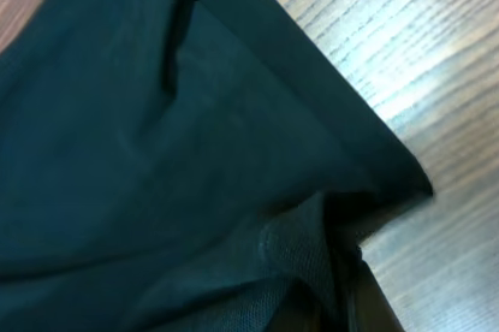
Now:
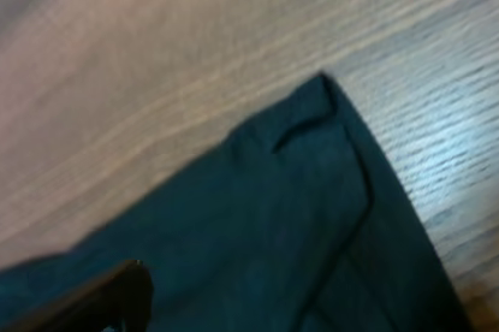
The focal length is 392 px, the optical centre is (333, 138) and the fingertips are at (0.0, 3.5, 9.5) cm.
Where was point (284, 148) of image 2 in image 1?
out of view
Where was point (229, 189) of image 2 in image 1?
out of view
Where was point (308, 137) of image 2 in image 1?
out of view
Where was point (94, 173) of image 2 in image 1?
out of view
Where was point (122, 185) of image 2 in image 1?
[14, 20]
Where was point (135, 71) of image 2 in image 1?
out of view
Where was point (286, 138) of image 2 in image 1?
out of view
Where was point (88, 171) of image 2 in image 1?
out of view
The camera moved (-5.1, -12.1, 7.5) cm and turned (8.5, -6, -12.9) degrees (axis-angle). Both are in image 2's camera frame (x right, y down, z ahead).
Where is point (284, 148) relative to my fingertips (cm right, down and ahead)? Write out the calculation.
Match in image 1: out of view, so can't triangulate
Depth ≈ 20.3 cm
Right of the camera = (x - centre x) × depth / focal length = (284 - 333) × 20.3 / 392 = -2.5 cm
Down from the camera = (y - centre y) × depth / focal length = (148 - 138) × 20.3 / 392 = 0.5 cm
From the fingertips = (right, down, depth) - fingertips = (-2.5, 0.5, 20.3) - (0.0, 3.5, 9.5) = (-2.5, -3.0, 10.8) cm
Between the fingers? no
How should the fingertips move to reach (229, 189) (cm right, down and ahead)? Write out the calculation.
Match in image 1: out of view, so can't triangulate
Depth ≈ 21.3 cm
Right of the camera = (x - centre x) × depth / focal length = (229 - 333) × 21.3 / 392 = -5.7 cm
Down from the camera = (y - centre y) × depth / focal length = (189 - 138) × 21.3 / 392 = 2.8 cm
From the fingertips = (right, down, depth) - fingertips = (-5.7, 2.8, 21.3) - (0.0, 3.5, 9.5) = (-5.7, -0.7, 11.8) cm
Between the fingers? no
